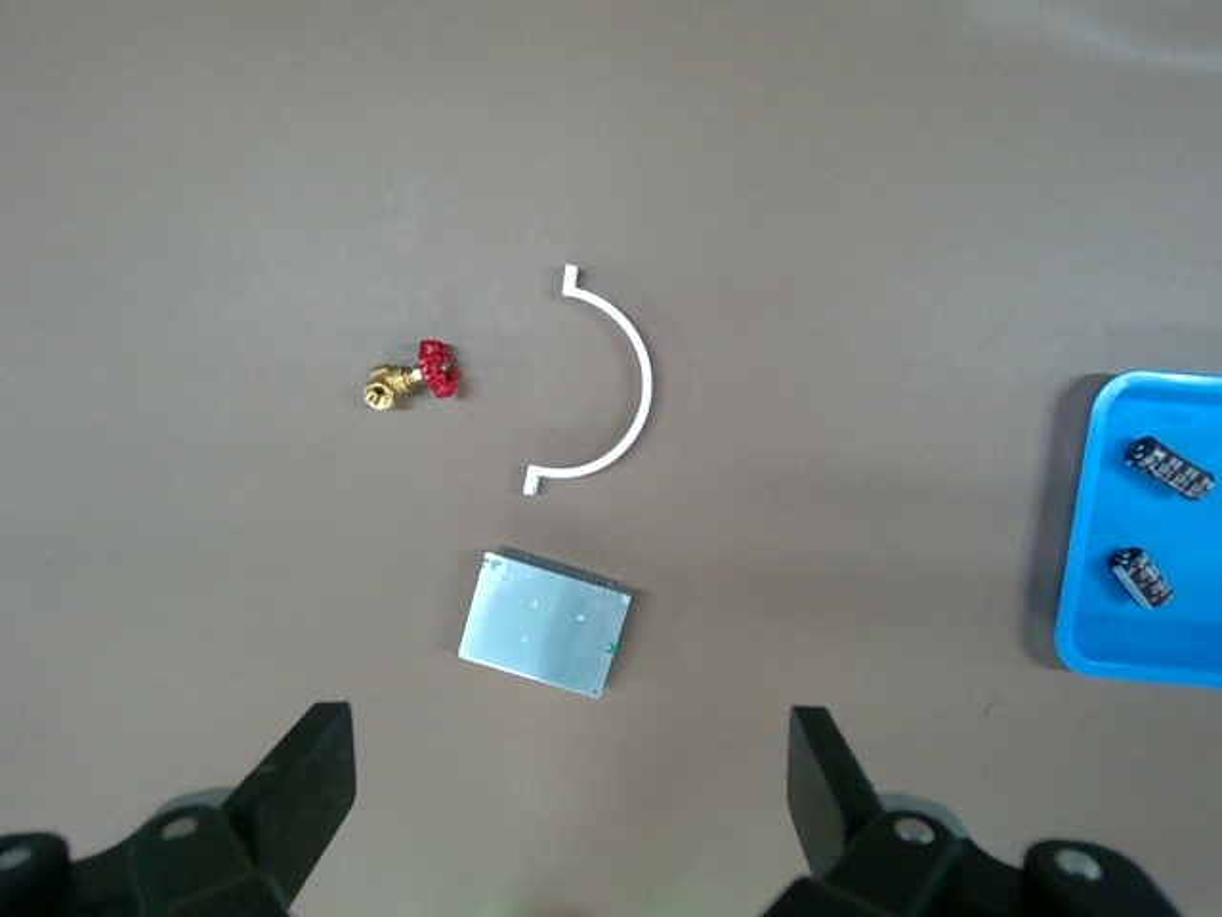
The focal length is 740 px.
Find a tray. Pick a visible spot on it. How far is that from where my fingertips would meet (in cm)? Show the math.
Where the fingertips would meet: at (570, 746), depth ≈ 16.4 cm
Tray: at (1100, 621), depth ≈ 65.4 cm
Forward = object depth - fingertip depth = 65.4 - 16.4 = 49.0 cm
Right of the fingertips ≈ 44.1 cm
Down from the fingertips ≈ 7.6 cm
Total distance = sqrt(forward^2 + right^2 + down^2) = sqrt(49.0^2 + 44.1^2 + 7.6^2) = 66.4 cm
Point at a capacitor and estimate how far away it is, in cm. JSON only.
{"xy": [1169, 467], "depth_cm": 61.8}
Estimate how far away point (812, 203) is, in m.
0.622
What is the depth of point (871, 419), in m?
0.642
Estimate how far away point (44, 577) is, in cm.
68.7
